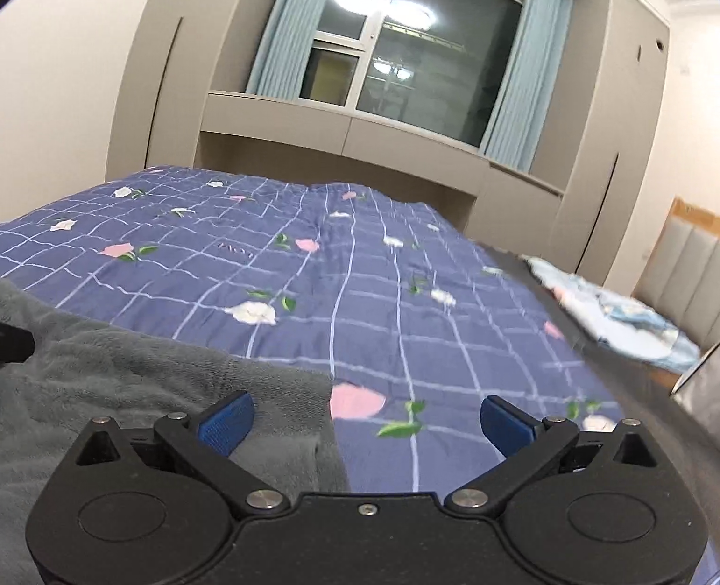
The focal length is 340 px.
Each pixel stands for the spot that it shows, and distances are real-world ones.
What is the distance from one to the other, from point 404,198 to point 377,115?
2.393 feet

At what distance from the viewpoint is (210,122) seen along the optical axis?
1363mm

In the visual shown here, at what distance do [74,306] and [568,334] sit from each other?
29.75 inches

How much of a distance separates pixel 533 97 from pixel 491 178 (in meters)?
0.813

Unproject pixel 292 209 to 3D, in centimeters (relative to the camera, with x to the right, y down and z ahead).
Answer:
(-15.0, -18.4, 74.9)

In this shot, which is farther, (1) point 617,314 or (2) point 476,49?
(2) point 476,49

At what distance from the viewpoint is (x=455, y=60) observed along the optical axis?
1925 mm

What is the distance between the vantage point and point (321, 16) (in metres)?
1.507

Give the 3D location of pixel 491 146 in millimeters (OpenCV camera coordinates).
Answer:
(765, -870, 1829)

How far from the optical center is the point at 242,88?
1656 millimetres

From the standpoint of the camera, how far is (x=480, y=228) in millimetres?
1600

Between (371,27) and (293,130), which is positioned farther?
(371,27)

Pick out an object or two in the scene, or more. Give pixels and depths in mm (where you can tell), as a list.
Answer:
- padded grey headboard [690, 268]
- quilt [363, 282]: 435 mm
- light blue blanket [616, 314]: 758 mm
- pants [144, 380]

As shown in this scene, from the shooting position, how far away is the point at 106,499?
4.3 cm

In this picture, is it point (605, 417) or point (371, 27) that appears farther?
point (371, 27)

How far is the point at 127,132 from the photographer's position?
51.66 inches

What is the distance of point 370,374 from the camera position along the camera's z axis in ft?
0.872

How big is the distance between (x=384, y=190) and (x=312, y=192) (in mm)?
778
